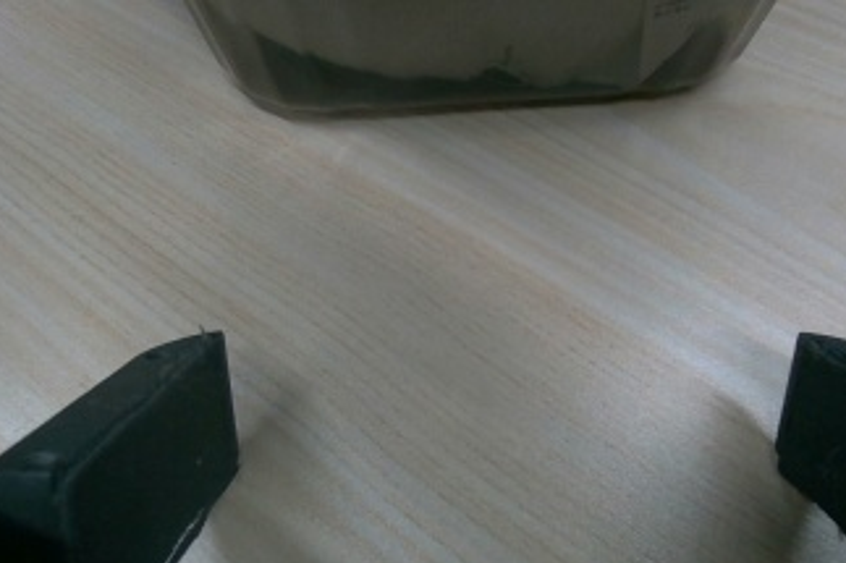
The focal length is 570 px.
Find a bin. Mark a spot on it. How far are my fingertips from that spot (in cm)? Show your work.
Where the fingertips would meet: pixel (499, 347), depth: about 11.2 cm
Bin: pixel (464, 51), depth: about 11.4 cm
Forward = object depth - fingertip depth = 11.4 - 11.2 = 0.2 cm
Right of the fingertips: about -0.7 cm
Down from the fingertips: about -5.9 cm
Distance = sqrt(forward^2 + right^2 + down^2) = sqrt(0.2^2 + (-0.7)^2 + (-5.9)^2) = 5.9 cm
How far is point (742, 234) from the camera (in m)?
0.117
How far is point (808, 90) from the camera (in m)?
0.136
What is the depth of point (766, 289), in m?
0.111
